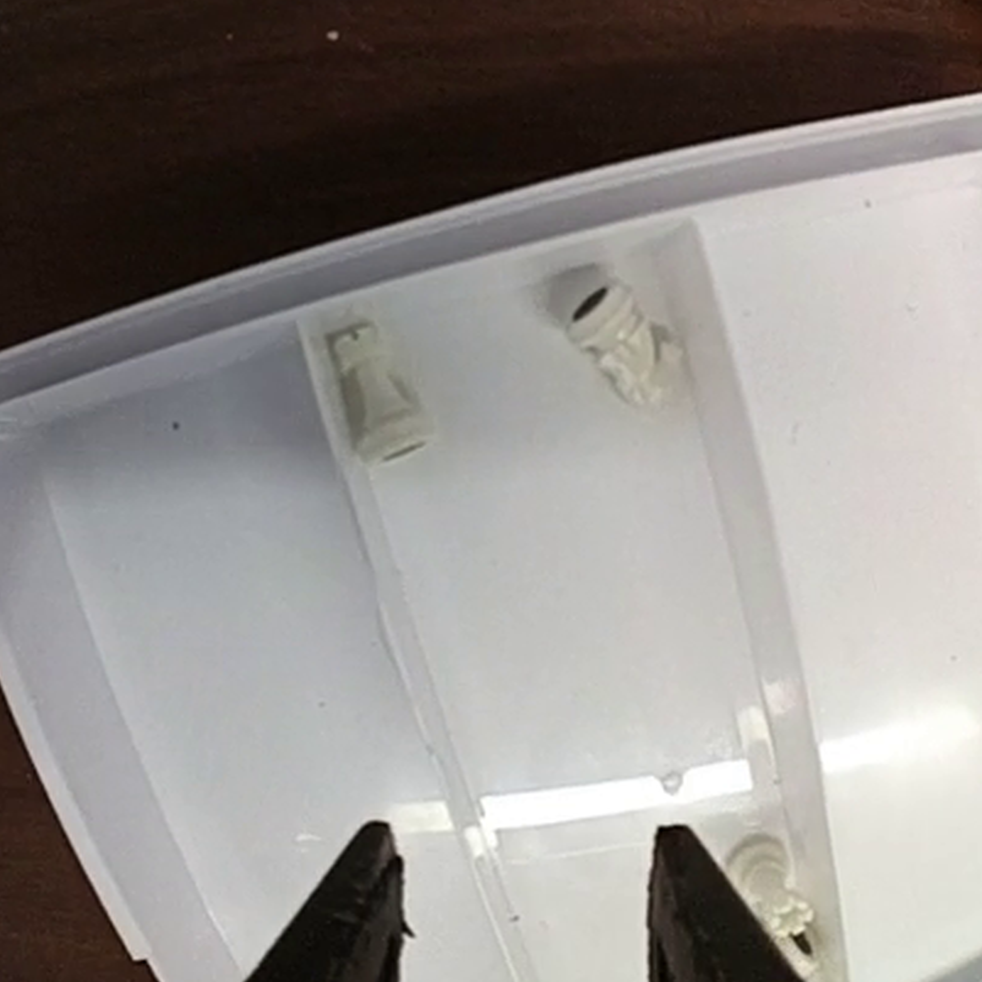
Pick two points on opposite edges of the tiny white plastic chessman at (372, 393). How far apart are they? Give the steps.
True span ≈ 1.4 cm
Endpoints: (346, 407), (403, 378)
Span in the image = √((403 - 346)² + (407 - 378)²) = 64 px
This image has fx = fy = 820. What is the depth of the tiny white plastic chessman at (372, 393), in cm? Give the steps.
Distance from the camera = focal length × true span / span in the image = 820 × 1.4 / 64 = 17.9 cm
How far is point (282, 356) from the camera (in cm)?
18.2
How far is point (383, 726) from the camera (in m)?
0.19
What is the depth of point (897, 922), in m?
0.21
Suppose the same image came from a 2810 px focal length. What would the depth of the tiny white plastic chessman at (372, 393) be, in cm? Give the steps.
Distance from the camera = focal length × true span / span in the image = 2810 × 1.4 / 64 = 61.5 cm
